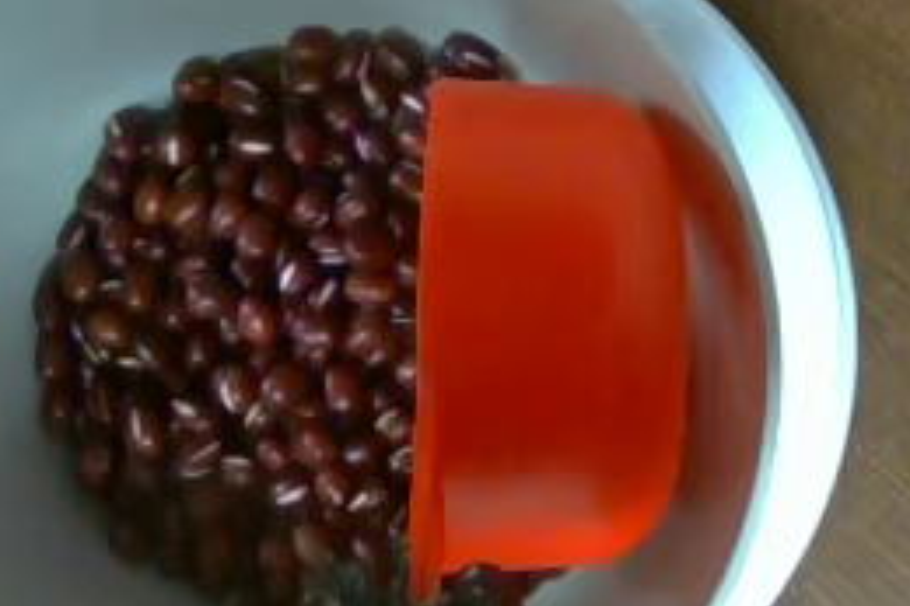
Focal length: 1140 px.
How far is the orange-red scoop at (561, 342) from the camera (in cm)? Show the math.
True size: about 3.0 cm
Endpoints: (417, 338), (686, 347)
Size in pixels = sqrt((686 - 417)^2 + (347 - 338)^2) = 269 px
Depth = focal length * true size / size in pixels = 1140 * 3.0 / 269 = 12.7 cm
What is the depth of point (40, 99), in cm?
16.2
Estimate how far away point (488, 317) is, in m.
0.12
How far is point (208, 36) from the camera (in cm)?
17.3
